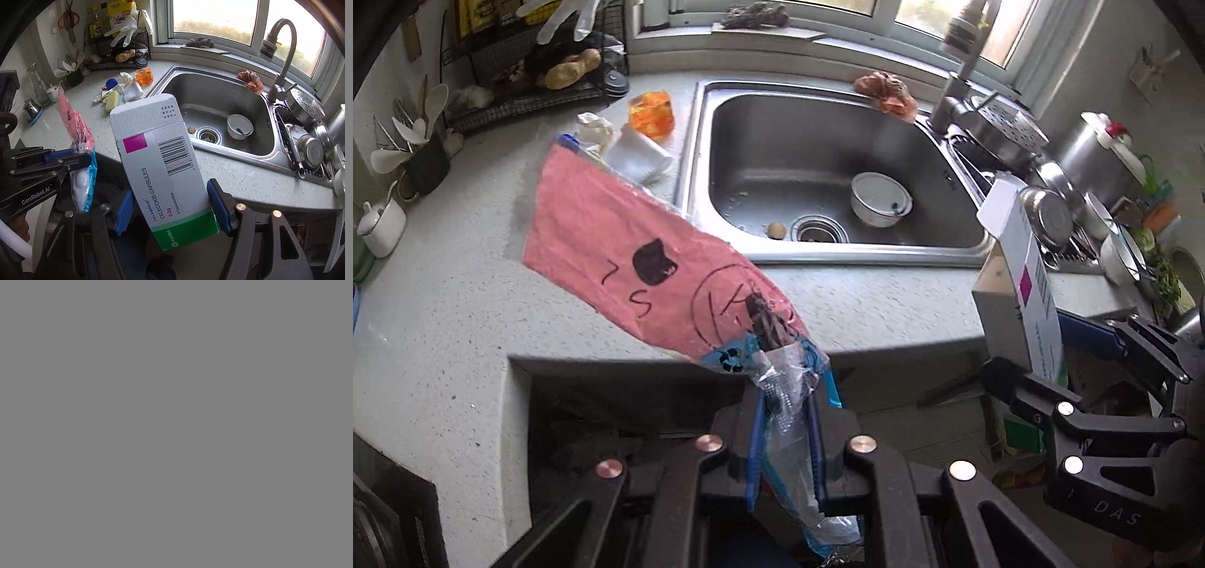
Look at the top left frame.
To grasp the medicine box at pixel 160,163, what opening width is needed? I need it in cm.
roughly 5.1 cm

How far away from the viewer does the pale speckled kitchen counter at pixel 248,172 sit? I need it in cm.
roughly 24.5 cm

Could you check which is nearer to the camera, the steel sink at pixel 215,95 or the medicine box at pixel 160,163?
the medicine box

